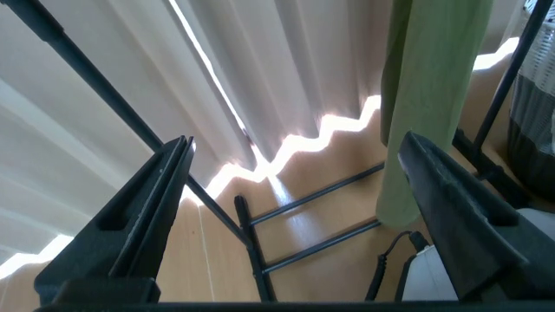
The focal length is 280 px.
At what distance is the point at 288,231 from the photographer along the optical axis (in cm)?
86.9

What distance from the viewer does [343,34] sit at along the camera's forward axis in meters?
0.708

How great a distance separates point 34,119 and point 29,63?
15.2 cm

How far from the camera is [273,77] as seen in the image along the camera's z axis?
0.737 meters

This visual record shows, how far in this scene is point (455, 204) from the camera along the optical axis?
0.387 ft

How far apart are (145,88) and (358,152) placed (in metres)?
0.664

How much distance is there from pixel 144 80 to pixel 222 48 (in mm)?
191

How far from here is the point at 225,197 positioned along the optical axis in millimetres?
983

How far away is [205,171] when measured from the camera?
0.943 metres

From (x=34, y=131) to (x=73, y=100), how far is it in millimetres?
141

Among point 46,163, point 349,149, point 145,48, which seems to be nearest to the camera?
point 145,48

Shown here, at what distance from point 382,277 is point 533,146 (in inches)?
20.13

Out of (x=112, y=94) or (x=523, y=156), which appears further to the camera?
(x=523, y=156)

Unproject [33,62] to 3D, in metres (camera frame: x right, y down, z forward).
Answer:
(-0.465, -0.179, 0.535)

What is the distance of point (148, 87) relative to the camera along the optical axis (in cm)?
65.3

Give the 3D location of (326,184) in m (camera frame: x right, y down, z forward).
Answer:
(0.165, 0.090, 0.922)

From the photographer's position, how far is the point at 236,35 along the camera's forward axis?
2.045ft

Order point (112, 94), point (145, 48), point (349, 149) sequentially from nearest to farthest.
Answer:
point (112, 94) → point (145, 48) → point (349, 149)

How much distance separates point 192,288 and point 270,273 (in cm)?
24.5

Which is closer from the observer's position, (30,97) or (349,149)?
(30,97)

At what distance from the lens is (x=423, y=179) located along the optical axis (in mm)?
141

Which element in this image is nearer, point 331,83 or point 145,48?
point 145,48

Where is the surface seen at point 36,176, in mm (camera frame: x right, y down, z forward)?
(-649, 54, 756)
